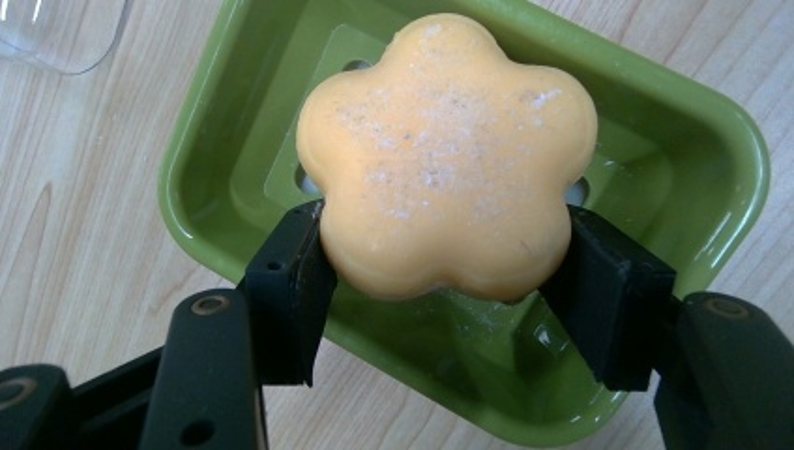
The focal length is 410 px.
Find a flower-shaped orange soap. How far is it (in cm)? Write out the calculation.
Location: (448, 134)
Endpoints: (298, 155), (588, 160)
Size in pixels = √((588 - 298)² + (160 - 155)²) = 290 px
Actual size ≈ 5.3 cm
Distance from the camera = focal length × actual size / size in pixels = 410 × 5.3 / 290 = 7.5 cm
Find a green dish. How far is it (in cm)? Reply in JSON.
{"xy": [484, 355], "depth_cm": 11.9}
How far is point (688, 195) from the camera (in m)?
0.093
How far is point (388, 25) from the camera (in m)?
0.107
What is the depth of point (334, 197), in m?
0.075
